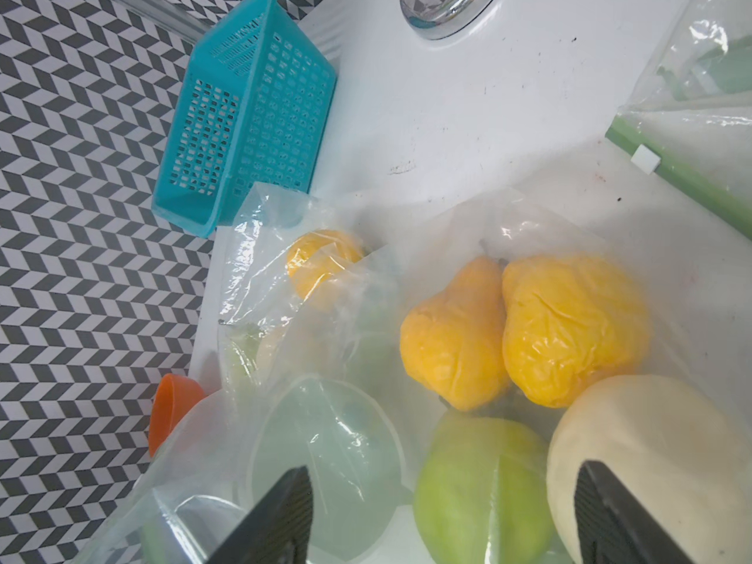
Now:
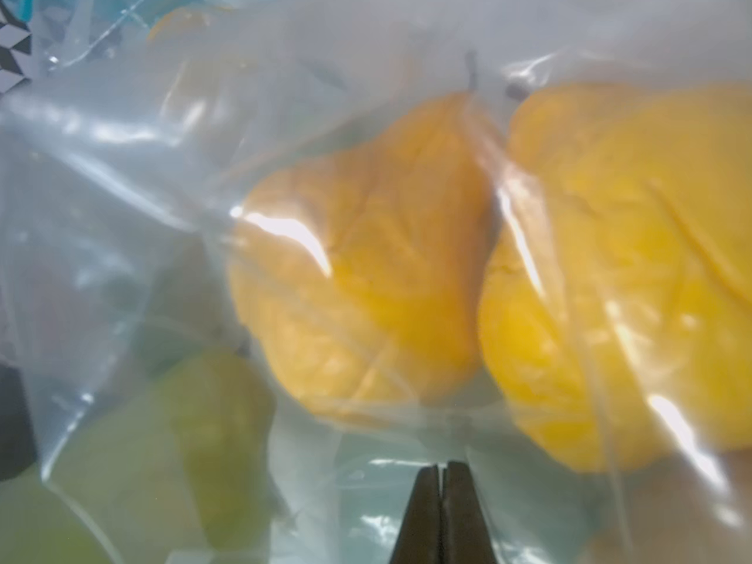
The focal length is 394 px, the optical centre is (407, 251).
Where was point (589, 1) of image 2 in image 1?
[497, 208]
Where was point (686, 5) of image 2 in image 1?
[532, 212]
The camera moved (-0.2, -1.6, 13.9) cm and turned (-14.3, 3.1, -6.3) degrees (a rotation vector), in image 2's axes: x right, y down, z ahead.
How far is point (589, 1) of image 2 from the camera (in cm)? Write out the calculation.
Match in image 1: (497, 208)
Lens distortion: small, but non-square pixels can throw off triangulation
Depth by eye: about 12.2 cm
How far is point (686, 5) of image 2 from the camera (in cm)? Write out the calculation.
Match in image 1: (532, 212)
Lens distortion: small, but non-square pixels can throw off triangulation
Depth by eye: about 10.5 cm
